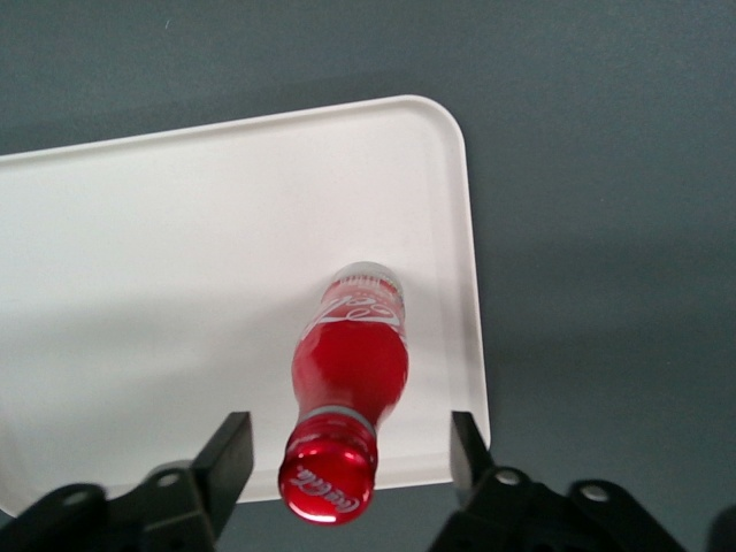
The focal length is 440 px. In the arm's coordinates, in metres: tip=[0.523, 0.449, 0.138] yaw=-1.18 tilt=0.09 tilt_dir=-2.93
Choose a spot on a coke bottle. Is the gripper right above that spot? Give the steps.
Coke bottle: at (347, 358)
Spot straight below the gripper: (345, 428)
Error right in the picture: about 0.000 m
Error up in the picture: about 0.019 m
Picture right, in the arm's axes = (cos(yaw), sin(yaw)) = (cos(-1.18), sin(-1.18)) = (0.381, -0.925)
Picture up, in the arm's axes = (-sin(yaw), cos(yaw)) = (0.925, 0.381)
Move = error right * picture right + error up * picture up = 0.000 * (0.381, -0.925) + 0.019 * (0.925, 0.381) = (0.018, 0.007) m
New position = tip + move = (0.523, 0.449) + (0.018, 0.007) = (0.541, 0.456) m
Length of the move = sqrt(0.018^2 + 0.007^2) = 0.019 m
Lined up (within 0.02 m)? 0.019 < 0.02, so yes
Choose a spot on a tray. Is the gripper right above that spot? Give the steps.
Tray: at (174, 265)
Spot straight below the gripper: (345, 428)
Error right in the picture: about -0.127 m
Error up in the picture: about 0.033 m
Picture right, in the arm's axes = (cos(yaw), sin(yaw)) = (cos(-1.18), sin(-1.18)) = (0.381, -0.925)
Picture up, in the arm's axes = (-sin(yaw), cos(yaw)) = (0.925, 0.381)
Move = error right * picture right + error up * picture up = -0.127 * (0.381, -0.925) + 0.033 * (0.925, 0.381) = (-0.018, 0.130) m
New position = tip + move = (0.523, 0.449) + (-0.018, 0.130) = (0.505, 0.579) m
Length of the move = sqrt((-0.018)^2 + 0.130^2) = 0.131 m
Lined up (within 0.02 m)? 0.131 >= 0.02, so no
